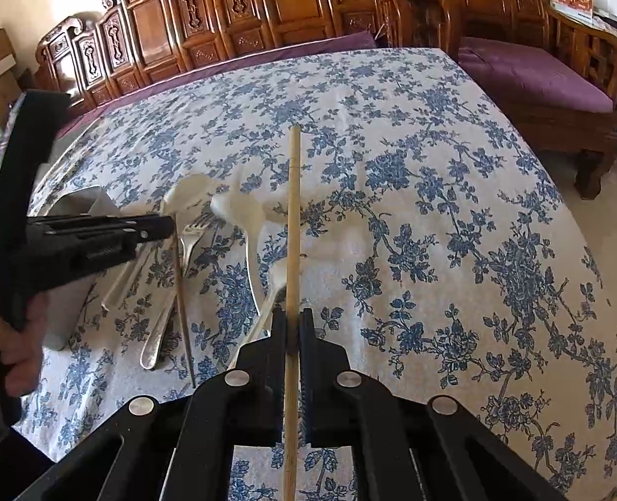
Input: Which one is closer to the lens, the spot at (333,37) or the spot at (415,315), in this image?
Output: the spot at (415,315)
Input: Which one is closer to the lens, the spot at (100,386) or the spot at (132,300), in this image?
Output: the spot at (100,386)
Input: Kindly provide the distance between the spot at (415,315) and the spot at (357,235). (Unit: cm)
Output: ~9 centimeters
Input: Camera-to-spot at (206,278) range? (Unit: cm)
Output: ~27 centimeters
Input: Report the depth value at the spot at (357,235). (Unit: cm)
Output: ~27 centimeters
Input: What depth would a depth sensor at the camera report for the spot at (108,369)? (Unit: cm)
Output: ~22 centimeters
